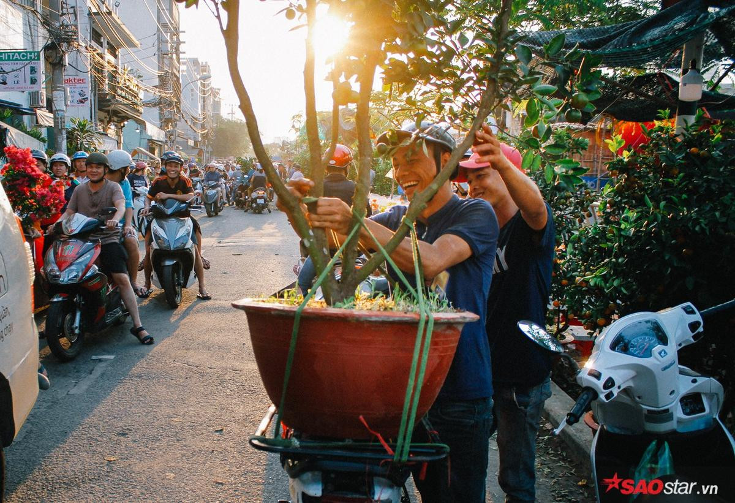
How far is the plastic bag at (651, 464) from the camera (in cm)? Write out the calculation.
Endpoints: (653, 440), (653, 479)
Real size ≈ 13.3 cm
Size in the image = 479 - 440 = 39 px
Focal length ≈ 580 px
Depth = focal length * real size / size in the image = 580 * 13.3 / 39 = 197.8 cm
